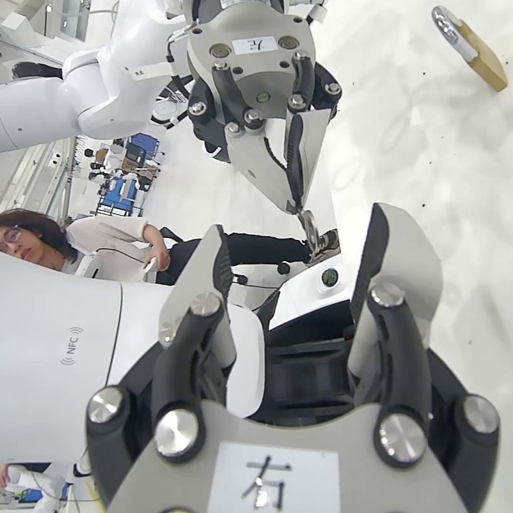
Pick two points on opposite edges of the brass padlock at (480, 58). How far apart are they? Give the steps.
Physical size ≈ 6.8 cm
Opposite edges: (434, 7), (506, 86)
Size in pixels = √((506 - 434)² + (86 - 7)²) = 107 px
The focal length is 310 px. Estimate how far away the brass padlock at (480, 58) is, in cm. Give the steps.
Distance from the camera = focal length · physical size / size in pixels = 310 · 6.8 / 107 = 19.7 cm
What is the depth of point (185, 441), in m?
0.05
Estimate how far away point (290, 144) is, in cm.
15.3
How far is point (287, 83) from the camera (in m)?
0.17
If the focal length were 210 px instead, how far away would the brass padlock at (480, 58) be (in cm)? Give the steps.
Distance from the camera = focal length · physical size / size in pixels = 210 · 6.8 / 107 = 13.3 cm
